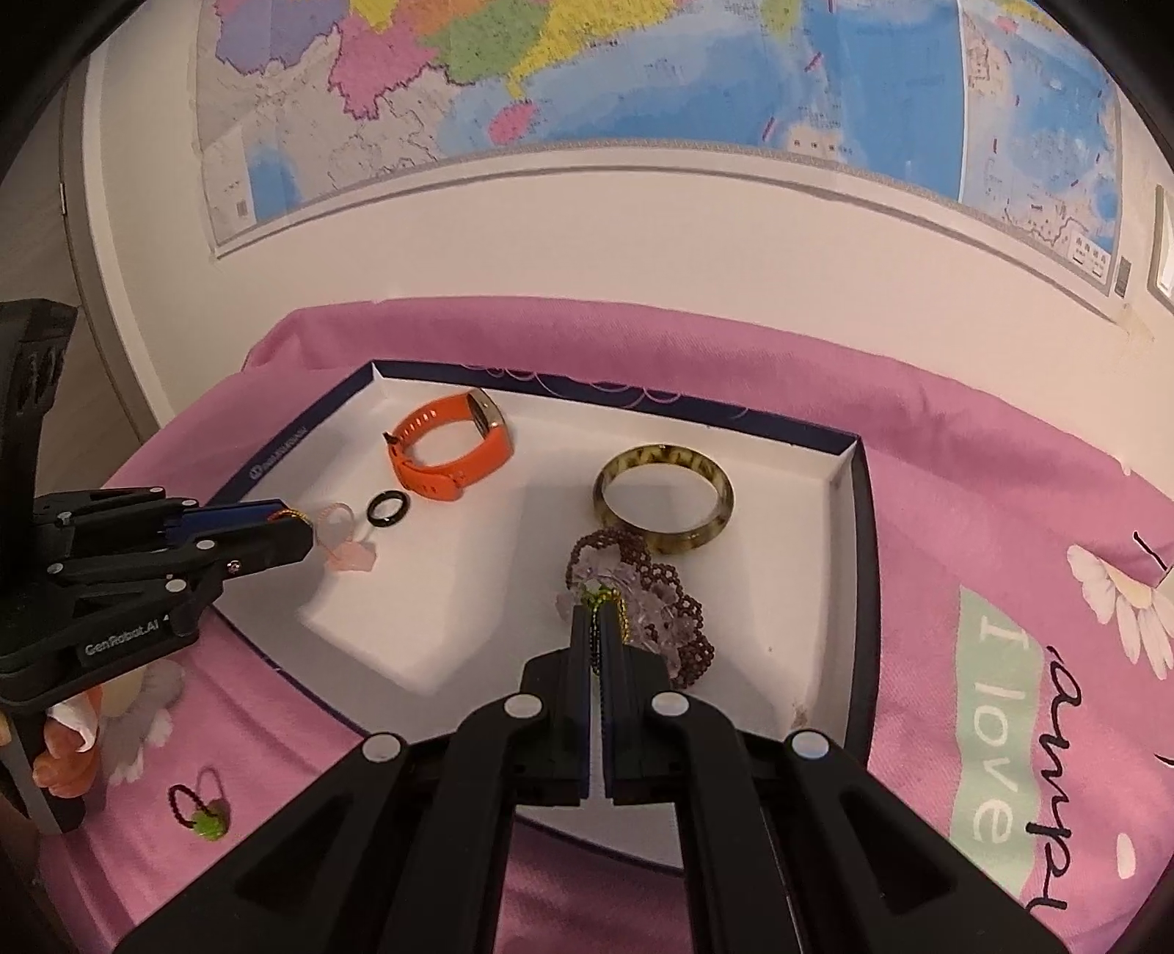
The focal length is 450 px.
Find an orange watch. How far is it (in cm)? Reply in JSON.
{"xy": [442, 481], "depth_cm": 20.1}
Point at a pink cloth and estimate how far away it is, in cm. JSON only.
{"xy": [963, 465], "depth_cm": 21.8}
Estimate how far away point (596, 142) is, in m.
0.21
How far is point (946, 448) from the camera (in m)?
0.22
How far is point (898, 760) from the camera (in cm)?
11.1
